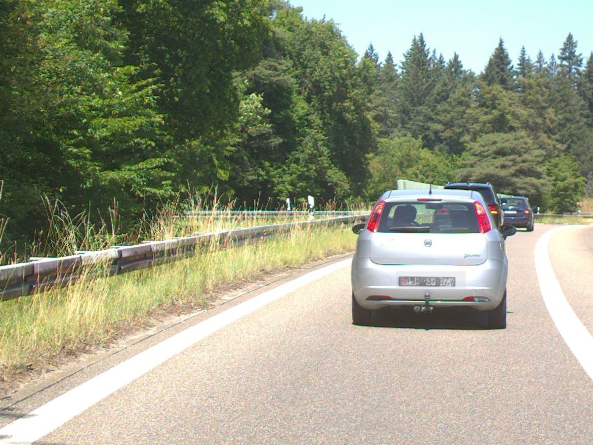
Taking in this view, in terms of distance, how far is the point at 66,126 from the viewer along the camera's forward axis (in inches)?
1348

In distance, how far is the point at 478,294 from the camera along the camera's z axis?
54.9 feet

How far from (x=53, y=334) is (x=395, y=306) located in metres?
4.09

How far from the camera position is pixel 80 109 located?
34801 millimetres

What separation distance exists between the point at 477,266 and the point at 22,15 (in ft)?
46.0

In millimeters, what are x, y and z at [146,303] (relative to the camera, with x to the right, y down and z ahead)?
(-1589, 856, 18006)

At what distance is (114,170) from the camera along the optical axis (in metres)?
34.9

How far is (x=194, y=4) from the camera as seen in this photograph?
137 ft

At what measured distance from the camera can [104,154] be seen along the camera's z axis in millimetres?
34879

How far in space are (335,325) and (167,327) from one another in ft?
6.37

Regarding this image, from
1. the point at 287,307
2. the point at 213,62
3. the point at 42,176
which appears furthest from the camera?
the point at 213,62

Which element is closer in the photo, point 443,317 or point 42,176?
point 443,317

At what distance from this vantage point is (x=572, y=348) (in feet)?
53.1

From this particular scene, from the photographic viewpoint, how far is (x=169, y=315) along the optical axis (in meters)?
18.4

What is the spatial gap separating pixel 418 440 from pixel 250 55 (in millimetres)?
33492

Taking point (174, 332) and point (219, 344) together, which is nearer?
point (219, 344)

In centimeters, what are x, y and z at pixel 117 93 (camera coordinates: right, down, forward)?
(-325, -234, 3090)

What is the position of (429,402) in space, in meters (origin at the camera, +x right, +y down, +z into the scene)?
(0.93, 1.25, 11.89)

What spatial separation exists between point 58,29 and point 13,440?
21.6 metres

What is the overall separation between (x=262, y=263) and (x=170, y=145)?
55.2 ft

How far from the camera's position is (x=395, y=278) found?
16.8 m

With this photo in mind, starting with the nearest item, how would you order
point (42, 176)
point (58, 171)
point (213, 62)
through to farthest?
1. point (42, 176)
2. point (58, 171)
3. point (213, 62)

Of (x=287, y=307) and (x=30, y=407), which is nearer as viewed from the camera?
(x=30, y=407)
